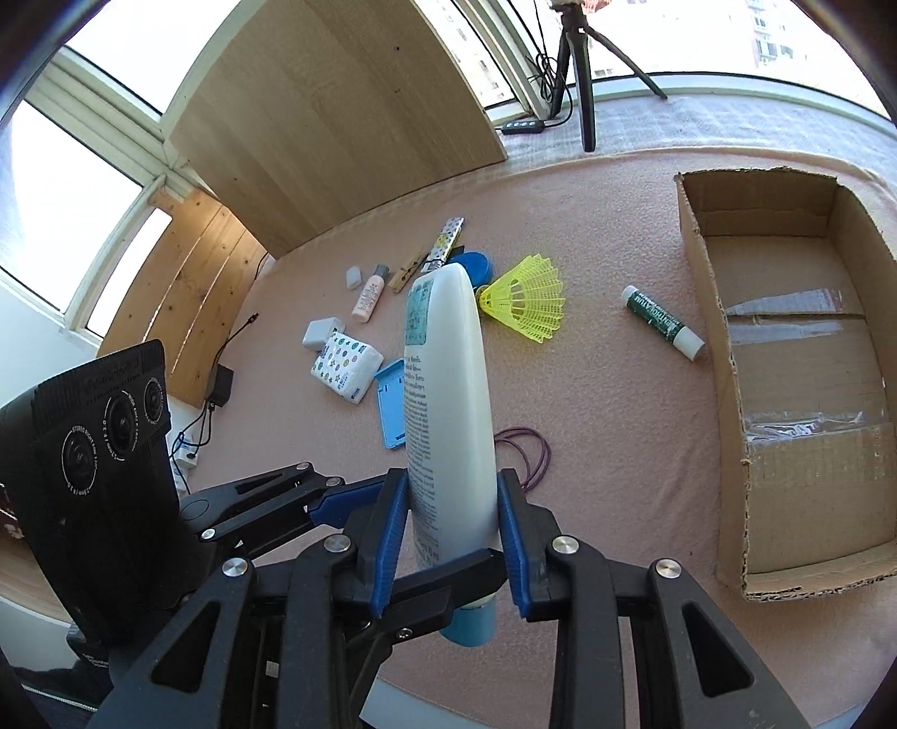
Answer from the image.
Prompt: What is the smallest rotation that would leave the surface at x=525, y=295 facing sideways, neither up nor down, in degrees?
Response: Approximately 14°.

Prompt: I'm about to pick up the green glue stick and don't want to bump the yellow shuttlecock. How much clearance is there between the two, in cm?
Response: Approximately 4.8 cm.

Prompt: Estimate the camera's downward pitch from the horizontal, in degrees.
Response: Approximately 49°.

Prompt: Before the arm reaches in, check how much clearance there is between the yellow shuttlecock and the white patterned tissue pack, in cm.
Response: Approximately 11.2 cm.

